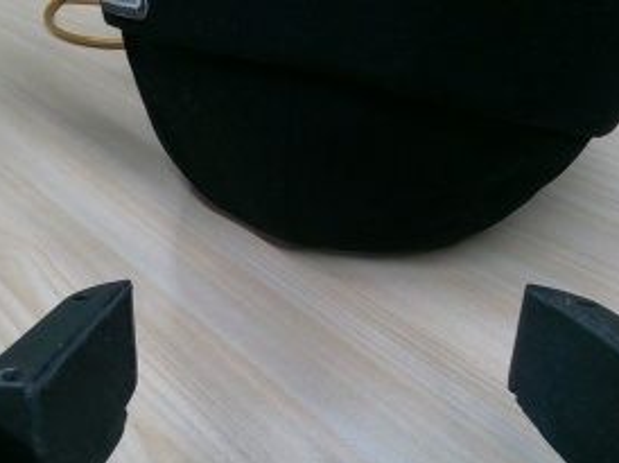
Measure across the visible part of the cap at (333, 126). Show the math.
Real span ≈ 15.4 cm
Endpoints: (154, 126), (613, 126)
Span in pixels = 613 - 154 = 459 px
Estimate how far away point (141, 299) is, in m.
0.18
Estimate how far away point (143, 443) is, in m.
0.14
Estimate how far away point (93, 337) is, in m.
0.08
